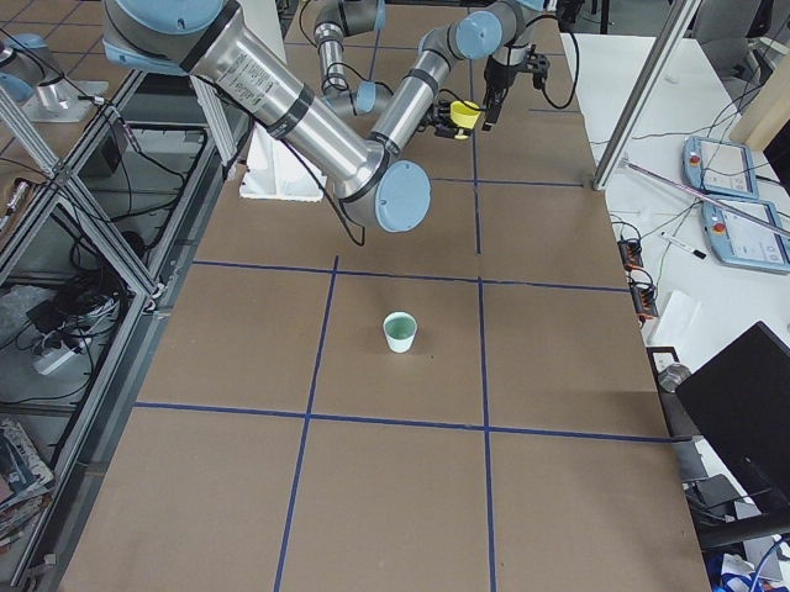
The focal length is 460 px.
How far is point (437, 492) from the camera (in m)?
0.932
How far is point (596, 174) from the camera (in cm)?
141.5
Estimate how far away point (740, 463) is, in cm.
88.4
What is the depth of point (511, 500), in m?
0.923
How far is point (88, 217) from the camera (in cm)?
168.4
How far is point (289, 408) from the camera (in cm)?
103.0
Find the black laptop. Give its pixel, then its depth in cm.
(741, 396), 82.4 cm
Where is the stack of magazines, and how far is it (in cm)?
(26, 479), 152.0 cm
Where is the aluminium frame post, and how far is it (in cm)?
(679, 19), 101.3 cm
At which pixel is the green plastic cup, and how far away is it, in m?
(400, 327), 1.126 m
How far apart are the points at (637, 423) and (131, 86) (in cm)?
215.5
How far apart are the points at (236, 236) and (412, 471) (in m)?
0.821
